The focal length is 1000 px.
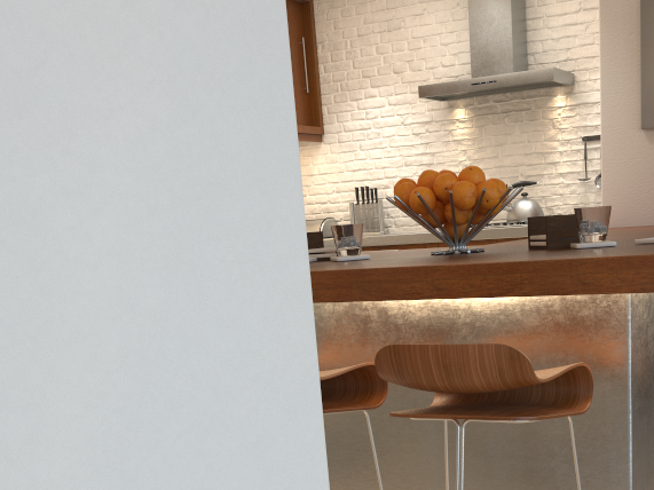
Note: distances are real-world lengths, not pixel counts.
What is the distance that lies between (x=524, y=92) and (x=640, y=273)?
225 inches

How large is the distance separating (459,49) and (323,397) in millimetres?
5557

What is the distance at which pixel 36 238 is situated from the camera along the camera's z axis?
0.61 meters

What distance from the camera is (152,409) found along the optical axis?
682 mm

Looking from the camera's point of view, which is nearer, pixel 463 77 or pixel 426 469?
pixel 426 469

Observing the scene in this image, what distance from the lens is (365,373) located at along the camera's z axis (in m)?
2.54

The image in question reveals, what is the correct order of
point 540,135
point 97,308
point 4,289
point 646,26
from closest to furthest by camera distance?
point 4,289
point 97,308
point 646,26
point 540,135

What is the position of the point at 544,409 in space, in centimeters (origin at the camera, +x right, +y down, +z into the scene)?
(48, 35, 217)

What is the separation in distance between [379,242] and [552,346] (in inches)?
198

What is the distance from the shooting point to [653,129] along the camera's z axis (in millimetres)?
4372

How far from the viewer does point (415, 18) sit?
7928 millimetres

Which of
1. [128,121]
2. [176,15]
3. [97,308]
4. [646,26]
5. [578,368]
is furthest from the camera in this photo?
[646,26]

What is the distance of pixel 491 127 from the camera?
7.65 m

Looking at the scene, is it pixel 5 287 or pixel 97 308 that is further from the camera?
pixel 97 308

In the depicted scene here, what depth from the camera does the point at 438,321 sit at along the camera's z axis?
8.61 feet

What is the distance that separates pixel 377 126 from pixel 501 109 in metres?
1.02

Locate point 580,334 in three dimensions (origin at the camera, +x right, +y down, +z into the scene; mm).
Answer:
(617, 211, 2428)

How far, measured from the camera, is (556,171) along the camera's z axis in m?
7.40

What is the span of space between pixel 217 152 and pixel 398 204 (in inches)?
78.2

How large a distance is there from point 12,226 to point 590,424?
80.7 inches

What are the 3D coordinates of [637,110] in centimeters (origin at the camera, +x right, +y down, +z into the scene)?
(131, -56, 440)

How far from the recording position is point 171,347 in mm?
704

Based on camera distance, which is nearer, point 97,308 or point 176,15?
point 97,308
